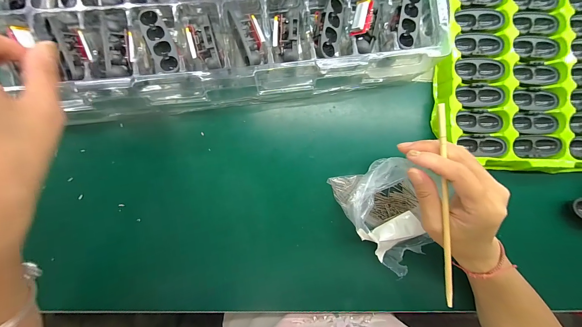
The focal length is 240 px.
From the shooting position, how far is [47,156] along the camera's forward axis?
0.173m

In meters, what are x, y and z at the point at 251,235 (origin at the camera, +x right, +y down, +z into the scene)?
(-0.049, 0.090, 0.306)

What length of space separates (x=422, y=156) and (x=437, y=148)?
19 millimetres

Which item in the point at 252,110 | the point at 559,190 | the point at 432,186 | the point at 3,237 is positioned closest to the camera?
the point at 3,237

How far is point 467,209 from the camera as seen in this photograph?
214mm

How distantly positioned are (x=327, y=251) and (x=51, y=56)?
332 mm

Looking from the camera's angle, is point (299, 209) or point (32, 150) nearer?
point (32, 150)

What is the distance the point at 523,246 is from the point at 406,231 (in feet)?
0.963

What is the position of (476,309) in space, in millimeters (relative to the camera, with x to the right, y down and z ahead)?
(241, 190, 318)

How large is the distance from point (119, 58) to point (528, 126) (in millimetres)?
482

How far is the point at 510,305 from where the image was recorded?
26.4 centimetres

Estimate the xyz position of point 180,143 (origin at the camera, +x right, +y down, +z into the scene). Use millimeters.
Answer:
(-135, -25, 299)

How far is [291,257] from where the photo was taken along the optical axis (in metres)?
0.311

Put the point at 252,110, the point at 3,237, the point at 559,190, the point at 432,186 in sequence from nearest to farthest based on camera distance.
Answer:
the point at 3,237
the point at 432,186
the point at 252,110
the point at 559,190

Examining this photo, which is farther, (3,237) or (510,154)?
(510,154)

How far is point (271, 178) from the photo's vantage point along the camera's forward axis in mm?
304

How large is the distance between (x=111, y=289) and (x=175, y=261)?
8.1 centimetres

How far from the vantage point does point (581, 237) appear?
340mm

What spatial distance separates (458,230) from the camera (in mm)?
225

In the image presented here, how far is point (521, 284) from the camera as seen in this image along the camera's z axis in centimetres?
26.5

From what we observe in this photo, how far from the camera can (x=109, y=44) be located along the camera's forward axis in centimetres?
23.6

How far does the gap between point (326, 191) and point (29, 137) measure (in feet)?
0.879

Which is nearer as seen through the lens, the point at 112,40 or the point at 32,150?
the point at 32,150
